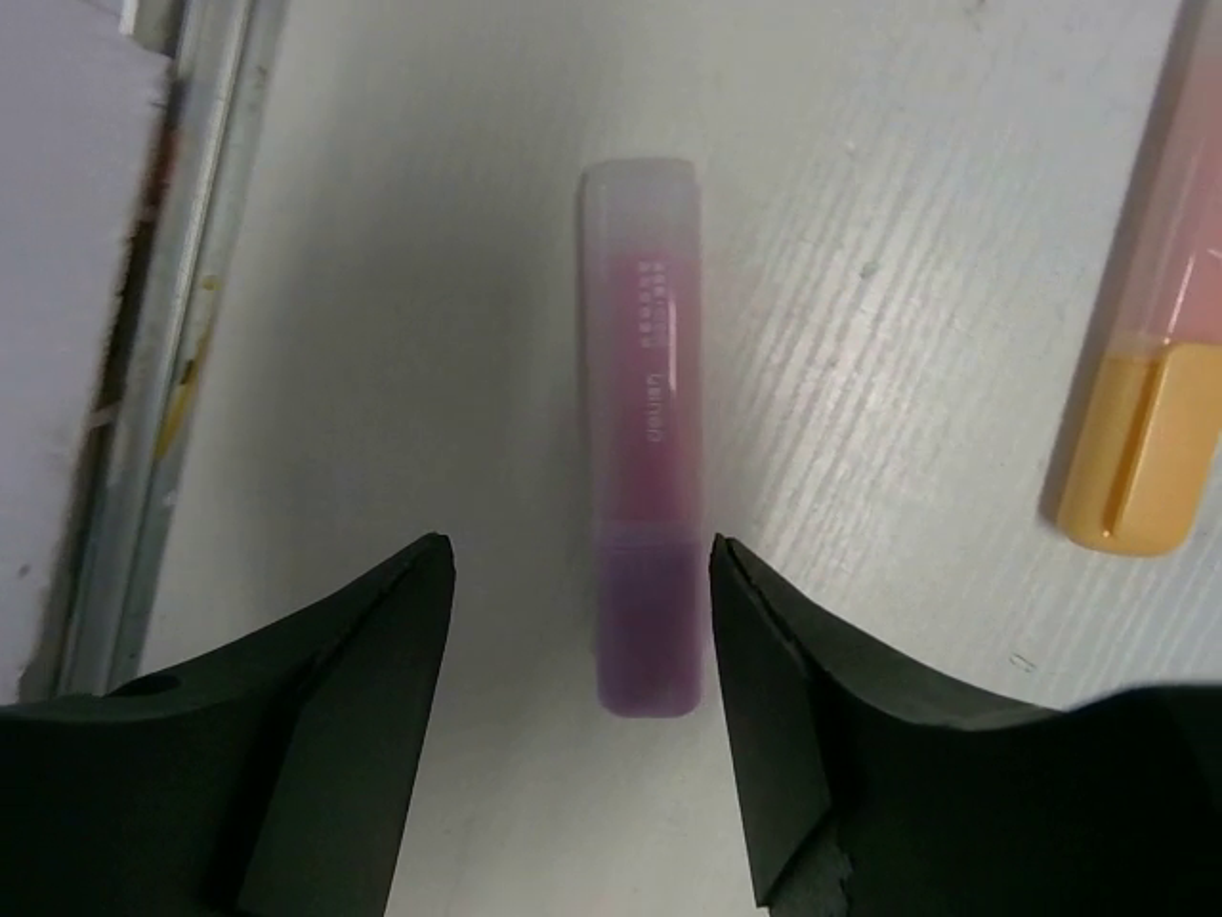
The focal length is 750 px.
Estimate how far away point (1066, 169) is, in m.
0.149
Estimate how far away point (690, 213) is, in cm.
15.1
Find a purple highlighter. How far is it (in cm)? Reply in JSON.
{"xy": [638, 201], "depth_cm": 15.1}
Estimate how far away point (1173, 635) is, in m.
0.169
